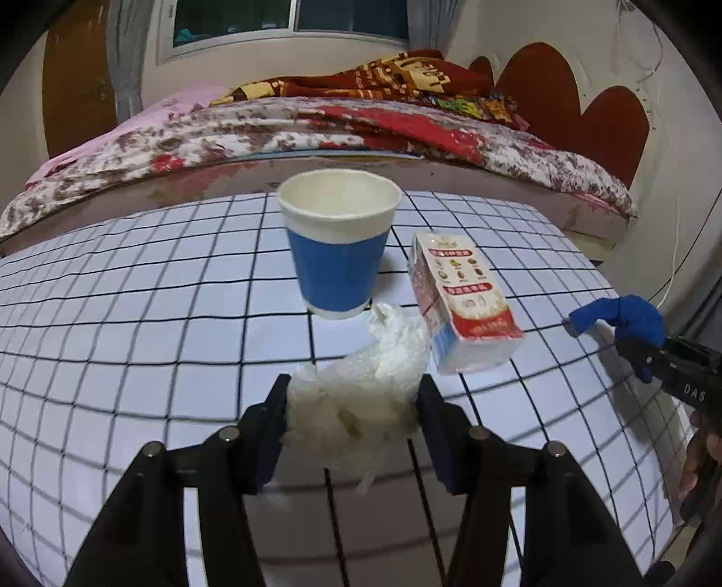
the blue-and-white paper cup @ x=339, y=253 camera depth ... 14 cm.
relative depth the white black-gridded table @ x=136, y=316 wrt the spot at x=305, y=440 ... 8 cm.
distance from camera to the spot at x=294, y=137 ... 34 cm.
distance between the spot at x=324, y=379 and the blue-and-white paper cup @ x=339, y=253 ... 7 cm.
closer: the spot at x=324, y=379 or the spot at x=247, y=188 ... The spot at x=324, y=379.
